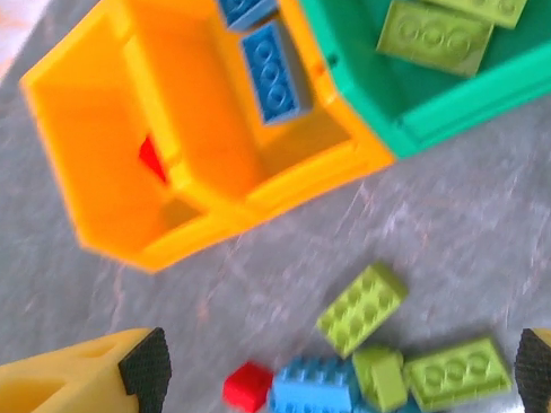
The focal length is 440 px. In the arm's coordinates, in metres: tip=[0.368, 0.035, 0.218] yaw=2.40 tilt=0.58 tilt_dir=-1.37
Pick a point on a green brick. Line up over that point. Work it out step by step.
Green brick: at (423, 34)
Going straight down, the gripper lands at: (496, 202)
Error right in the picture ≈ -0.043 m
Error up in the picture ≈ 0.102 m
Picture right, in the arm's axes = (cos(yaw), sin(yaw)) = (cos(2.40), sin(2.40)) = (-0.737, 0.675)
Picture up, in the arm's axes = (-sin(yaw), cos(yaw)) = (-0.675, -0.737)
Move = error right × picture right + error up × picture up = -0.043 × (-0.737, 0.675) + 0.102 × (-0.675, -0.737) = (-0.037, -0.104) m
New position = tip + move = (0.368, 0.035) + (-0.037, -0.104) = (0.331, -0.069) m
Length of the move = √((-0.037)² + (-0.104)²) = 0.110 m
Already lined up (within 0.02 m)? 0.110 ≥ 0.02, so no
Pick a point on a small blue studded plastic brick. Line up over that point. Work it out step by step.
Small blue studded plastic brick: at (271, 55)
Going straight down, the gripper lands at: (496, 202)
Error right in the picture ≈ -0.145 m
Error up in the picture ≈ 0.095 m
Picture right, in the arm's axes = (cos(yaw), sin(yaw)) = (cos(2.40), sin(2.40)) = (-0.737, 0.675)
Picture up, in the arm's axes = (-sin(yaw), cos(yaw)) = (-0.675, -0.737)
Move = error right × picture right + error up × picture up = -0.145 × (-0.737, 0.675) + 0.095 × (-0.675, -0.737) = (0.043, -0.168) m
New position = tip + move = (0.368, 0.035) + (0.043, -0.168) = (0.411, -0.133) m
Length of the move = √(0.043² + (-0.168)²) = 0.173 m
Already lined up (within 0.02 m)? 0.173 ≥ 0.02, so no
